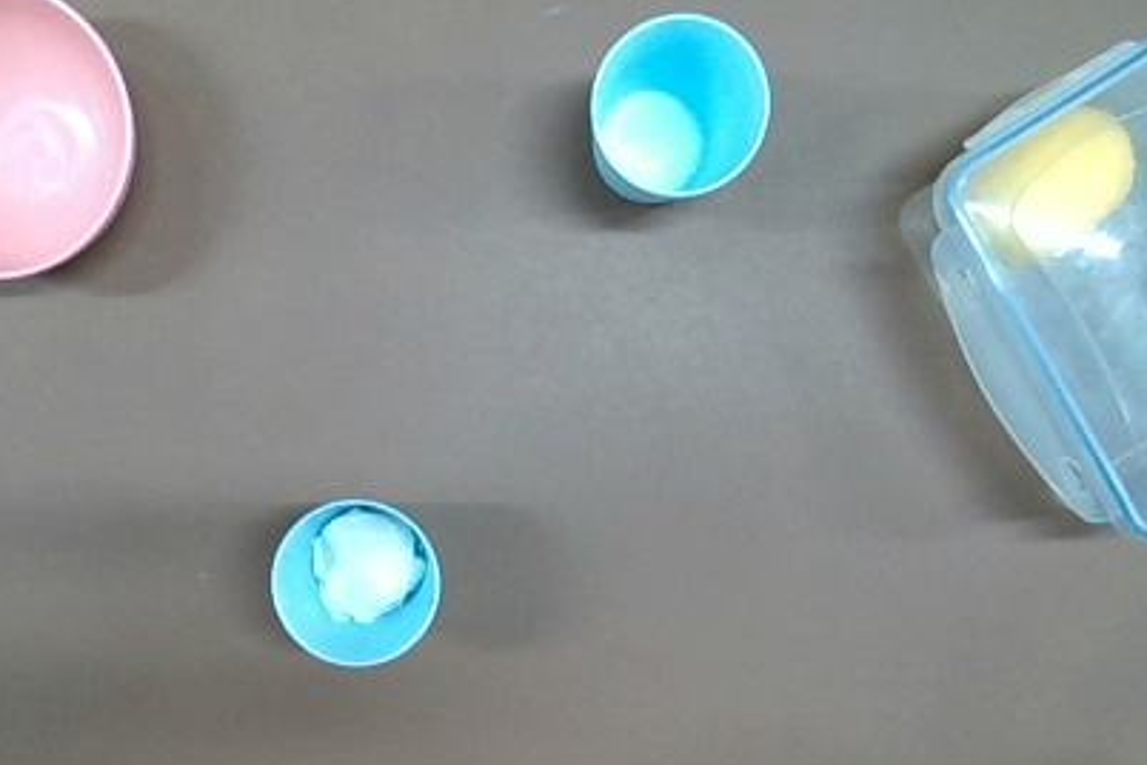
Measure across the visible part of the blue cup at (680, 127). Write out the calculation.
True size ~ 8.8 cm
Opposite edges: (680, 15), (680, 198)
Size in the image = 198 - 15 = 183 px
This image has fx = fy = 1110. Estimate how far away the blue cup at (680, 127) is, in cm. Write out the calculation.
Depth = focal length * true size / size in the image = 1110 * 8.8 / 183 = 53.4 cm
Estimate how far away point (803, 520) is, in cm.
57.2
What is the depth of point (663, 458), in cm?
56.9
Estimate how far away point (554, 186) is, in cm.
55.3
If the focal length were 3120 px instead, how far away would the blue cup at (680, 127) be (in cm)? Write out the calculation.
Depth = focal length * true size / size in the image = 3120 * 8.8 / 183 = 150.0 cm
